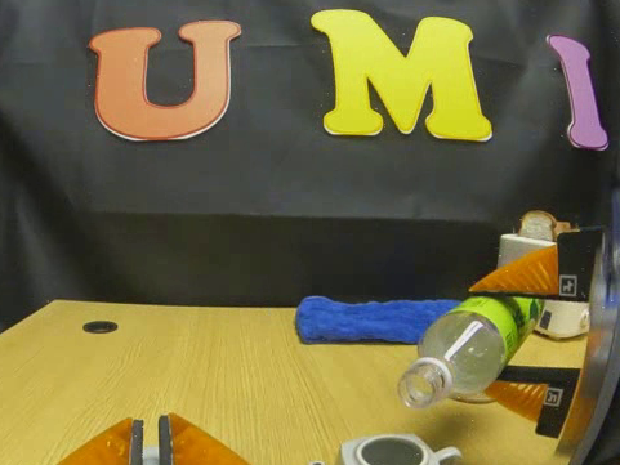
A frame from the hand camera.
Q: what is distance of the spot at pixel 14,343 to the camera
[cm]
A: 41.3 centimetres
Q: Where along the depth axis is the spot at pixel 97,251, counting from the camera, in cm?
A: 69.8 centimetres
Q: Tell me how far into the scene the spot at pixel 342,348 sits, measured from the camera. [cm]
A: 54.1 centimetres
Q: Give me the range from the camera to the spot at pixel 444,262. [cm]
A: 76.3 centimetres
Q: I'd like the distance from the camera to the spot at pixel 150,231. [cm]
A: 70.2 centimetres
